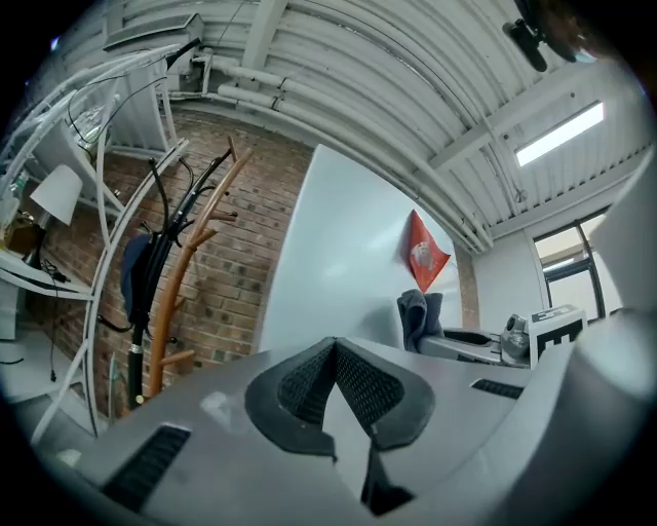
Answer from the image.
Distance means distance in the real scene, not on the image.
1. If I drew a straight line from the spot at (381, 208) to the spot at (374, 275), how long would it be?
Approximately 13.9 centimeters
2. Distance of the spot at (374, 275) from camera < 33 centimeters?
Yes
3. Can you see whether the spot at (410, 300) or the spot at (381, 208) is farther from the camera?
The spot at (381, 208)
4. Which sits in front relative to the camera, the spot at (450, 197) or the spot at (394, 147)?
The spot at (394, 147)
